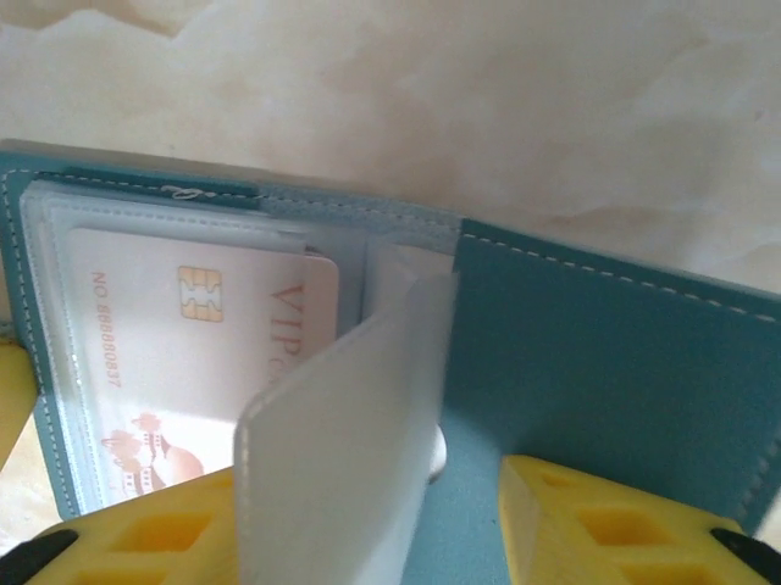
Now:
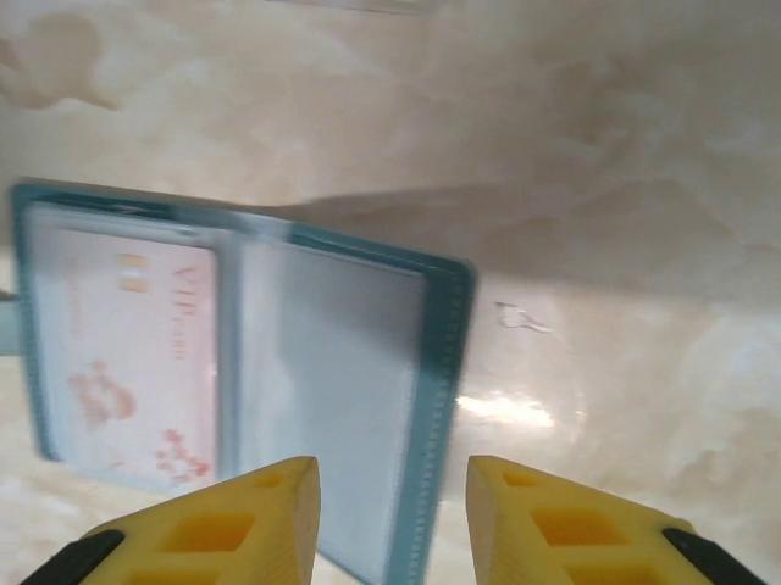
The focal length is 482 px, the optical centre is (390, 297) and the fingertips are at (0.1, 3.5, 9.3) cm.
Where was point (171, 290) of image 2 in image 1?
[263, 319]
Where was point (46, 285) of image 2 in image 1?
[59, 311]
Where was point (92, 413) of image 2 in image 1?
[142, 482]
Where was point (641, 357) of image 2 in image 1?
out of view
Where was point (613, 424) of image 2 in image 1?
out of view
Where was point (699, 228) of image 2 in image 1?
out of view
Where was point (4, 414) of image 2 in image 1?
[7, 468]
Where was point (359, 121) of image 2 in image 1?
[587, 70]
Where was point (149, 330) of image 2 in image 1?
[227, 376]
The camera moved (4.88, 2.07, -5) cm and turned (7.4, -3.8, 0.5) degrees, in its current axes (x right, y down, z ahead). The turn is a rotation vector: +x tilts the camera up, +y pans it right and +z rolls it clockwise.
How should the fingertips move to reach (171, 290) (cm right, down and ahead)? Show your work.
Same point in image 1: (263, 319)
Lens distortion: small
With the camera's turn undone = (263, 319) rotated by (-7.4, 3.8, -0.5) degrees = (296, 382)
Shift in x = 296 − 171 = 125 px
Pixels from centre = 296 − 390 = -94 px
Depth = (focal length × move right − pixels from centre × move ahead) / shift = (482 × 4.88 − (-94) × (-5)) / 125 = (2352.16 − 470) / 125 = 1882.16 / 125 = 15.1 cm
Right of the camera = (x − centre x) × depth / focal length = (171 − 390) × 15.1 / 482 = -6.9 cm
Down from the camera = (y − centre y) × depth / focal length = (290 − 297) × 15.1 / 482 = -0.2 cm
From the fingertips = (right, down, depth) − fingertips = (-6.9, -0.2, 15.1) − (0.1, 3.5, 9.3) = (-7.0, -3.7, 5.8) cm
Between the fingers? no
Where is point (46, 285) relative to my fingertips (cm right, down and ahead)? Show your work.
Same point in image 1: (59, 311)
Lens distortion: small
With the camera's turn undone = (59, 311) rotated by (-7.4, 3.8, -0.5) degrees = (101, 375)
Shift in y = 375 − 285 = 90 px
Pixels from centre = 375 − 297 = 78 px
Depth = (focal length × move down − pixels from centre × move ahead) / shift = (482 × 2.07 − 78 × (-5)) / 90 = (997.74 − (-390)) / 90 = 1387.74 / 90 = 15.4 cm
Right of the camera = (x − centre x) × depth / focal length = (46 − 390) × 15.4 / 482 = -11.0 cm
Down from the camera = (y − centre y) × depth / focal length = (285 − 297) × 15.4 / 482 = -0.4 cm
From the fingertips = (right, down, depth) − fingertips = (-11.0, -0.4, 15.4) − (0.1, 3.5, 9.3) = (-11.1, -3.9, 6.1) cm
Between the fingers? no
